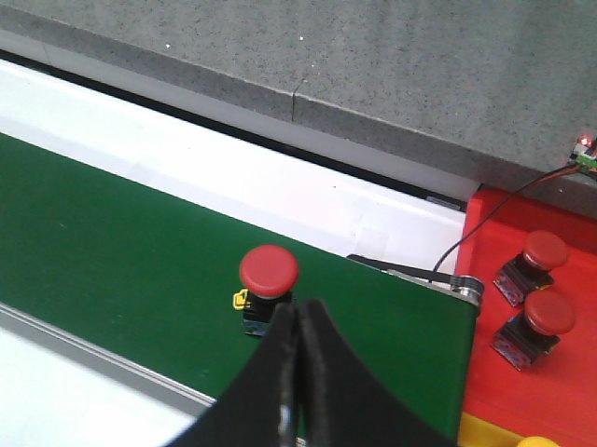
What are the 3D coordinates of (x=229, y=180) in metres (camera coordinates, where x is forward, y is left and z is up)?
(0.539, 0.078, 0.038)

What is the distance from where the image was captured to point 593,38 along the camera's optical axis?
62.1 cm

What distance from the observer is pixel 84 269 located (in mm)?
371

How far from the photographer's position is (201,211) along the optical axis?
414 millimetres

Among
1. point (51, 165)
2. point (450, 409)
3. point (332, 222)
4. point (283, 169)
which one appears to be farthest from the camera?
point (283, 169)

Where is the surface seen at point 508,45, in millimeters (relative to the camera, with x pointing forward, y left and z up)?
(594, -274, 215)

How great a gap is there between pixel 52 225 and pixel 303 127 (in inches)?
11.02

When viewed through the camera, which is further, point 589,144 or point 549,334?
point 589,144

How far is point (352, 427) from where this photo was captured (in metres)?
0.064

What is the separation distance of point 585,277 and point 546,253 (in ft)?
0.382

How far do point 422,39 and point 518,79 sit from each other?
0.127 meters

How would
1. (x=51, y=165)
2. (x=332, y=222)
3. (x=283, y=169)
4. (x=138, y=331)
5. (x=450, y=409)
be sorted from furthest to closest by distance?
(x=283, y=169)
(x=332, y=222)
(x=51, y=165)
(x=138, y=331)
(x=450, y=409)

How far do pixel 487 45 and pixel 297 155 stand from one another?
28.2cm

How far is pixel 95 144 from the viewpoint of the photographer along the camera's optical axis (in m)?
0.563

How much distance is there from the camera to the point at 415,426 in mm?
64

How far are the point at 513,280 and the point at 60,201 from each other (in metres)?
0.423

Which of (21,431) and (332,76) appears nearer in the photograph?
(21,431)

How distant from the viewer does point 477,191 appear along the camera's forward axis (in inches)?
19.89

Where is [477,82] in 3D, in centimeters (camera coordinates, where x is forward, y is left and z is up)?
(53.2, -20.9, 15.0)

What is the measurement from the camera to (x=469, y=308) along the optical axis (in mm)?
368

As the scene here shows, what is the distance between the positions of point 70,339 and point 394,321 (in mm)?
243

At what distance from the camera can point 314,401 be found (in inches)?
2.94

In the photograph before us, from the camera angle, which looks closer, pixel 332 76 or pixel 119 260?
pixel 119 260
